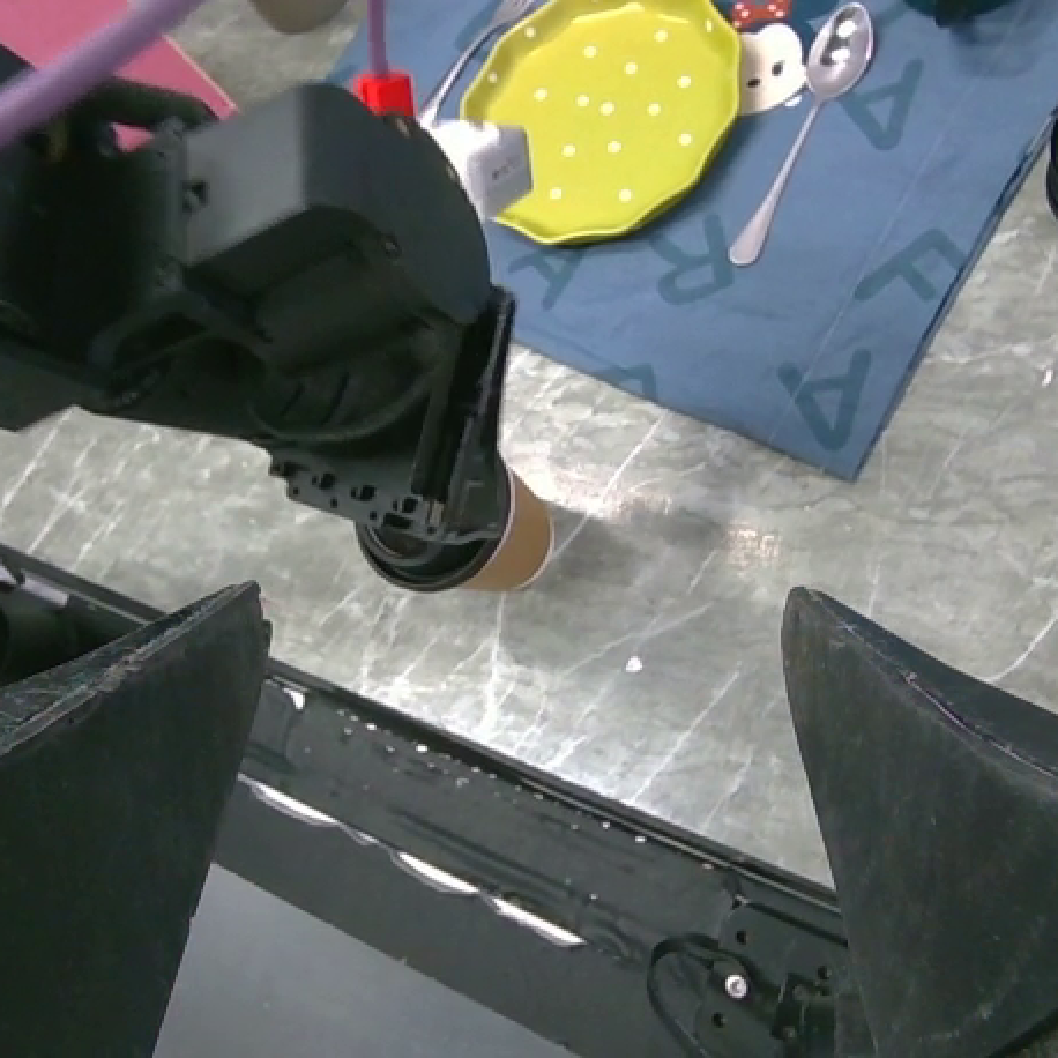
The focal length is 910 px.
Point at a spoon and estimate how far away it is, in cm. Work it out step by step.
Position in the image: (839, 58)
Endpoints: (736, 264), (864, 8)
Size in the image = sqrt((864 - 736)^2 + (264 - 8)^2) = 286 px
Actual size ≈ 17.0 cm
Depth = focal length * actual size / size in the image = 910 * 17.0 / 286 = 54.1 cm
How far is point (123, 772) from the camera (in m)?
0.102
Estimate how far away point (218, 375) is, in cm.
26.0
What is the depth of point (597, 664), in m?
0.516
